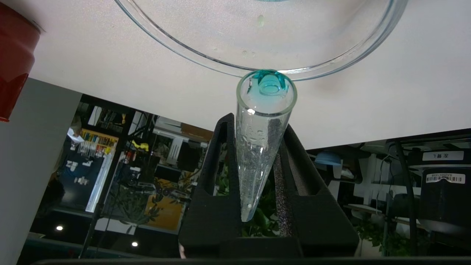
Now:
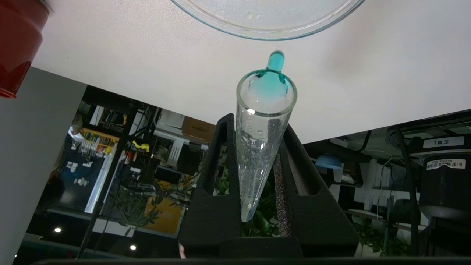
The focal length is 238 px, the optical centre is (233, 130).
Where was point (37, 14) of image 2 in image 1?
[28, 35]
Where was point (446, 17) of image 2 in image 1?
[446, 52]
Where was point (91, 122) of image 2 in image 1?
[89, 122]
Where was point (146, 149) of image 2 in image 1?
[145, 149]
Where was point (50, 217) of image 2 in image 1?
[51, 216]
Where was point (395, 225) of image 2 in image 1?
[394, 220]
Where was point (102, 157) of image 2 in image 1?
[101, 157]
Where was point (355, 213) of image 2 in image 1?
[355, 208]
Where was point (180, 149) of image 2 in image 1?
[180, 147]
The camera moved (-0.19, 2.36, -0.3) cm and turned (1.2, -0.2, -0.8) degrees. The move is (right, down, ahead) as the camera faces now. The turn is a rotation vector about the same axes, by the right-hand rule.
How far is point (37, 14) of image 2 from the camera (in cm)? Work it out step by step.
In image 1: (28, 35)
Lens distortion: small
Without the rotation = (28, 35) rotated by (-1.2, 0.2, 0.8) degrees = (32, 38)
Parallax in y = 38 - 14 = 24 px
Pixels from centre = 38 - 130 = -92 px
Depth = (focal length * move down - pixels from centre * move ahead) / parallax = (238 * 2.36 - (-92) * (-0.3)) / 24 = (561.68 - 27.6) / 24 = 534.08 / 24 = 22.3 cm
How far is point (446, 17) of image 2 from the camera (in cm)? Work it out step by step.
In image 1: (446, 52)
Lens distortion: small
Without the rotation = (446, 52) rotated by (-1.2, 0.2, 0.8) degrees = (447, 60)
Parallax in y = 60 - 17 = 43 px
Pixels from centre = 60 - 130 = -70 px
Depth = (focal length * move down - pixels from centre * move ahead) / parallax = (238 * 2.36 - (-70) * (-0.3)) / 43 = (561.68 - 21) / 43 = 540.68 / 43 = 12.6 cm
